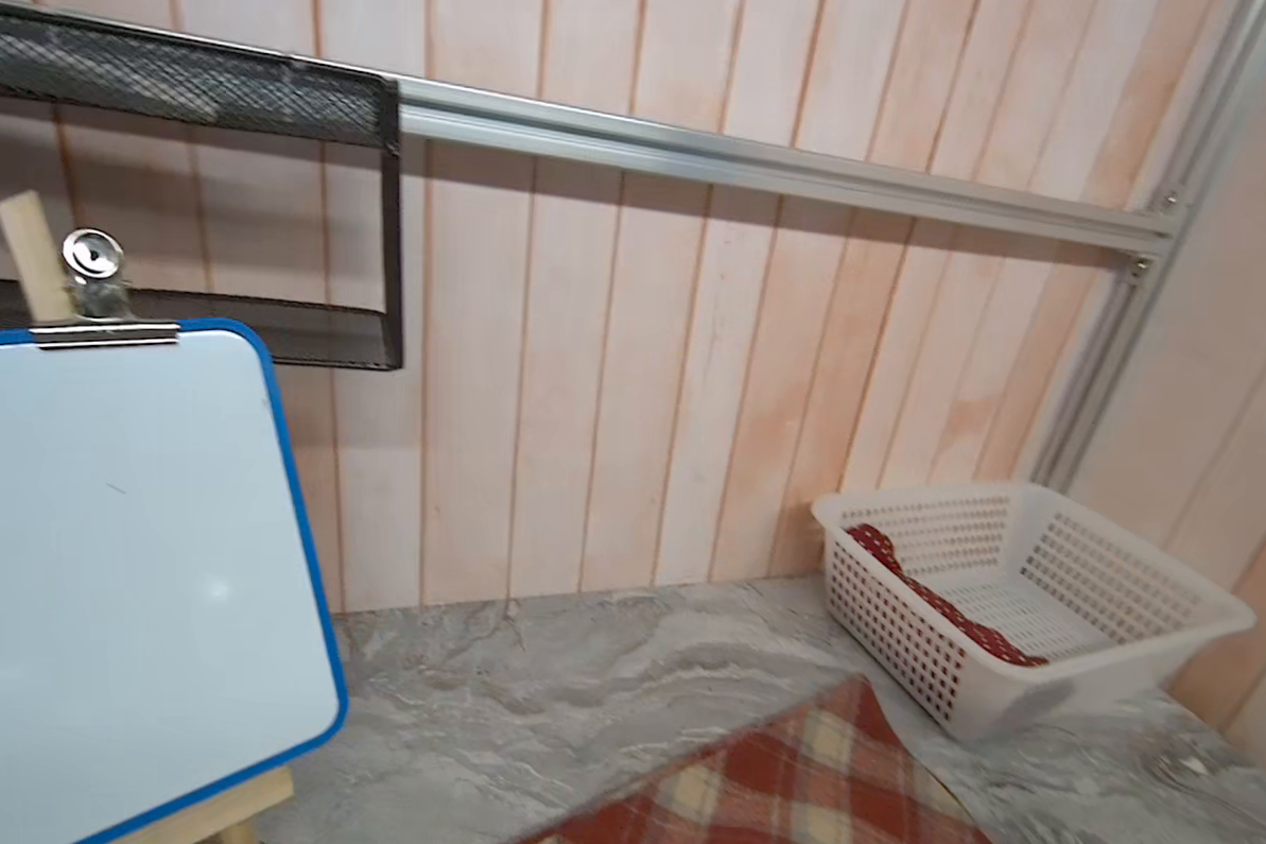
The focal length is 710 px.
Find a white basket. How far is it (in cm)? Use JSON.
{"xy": [1018, 554], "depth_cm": 81.7}
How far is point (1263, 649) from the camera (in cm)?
65.6
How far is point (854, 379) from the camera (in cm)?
68.9
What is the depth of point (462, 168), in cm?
49.9
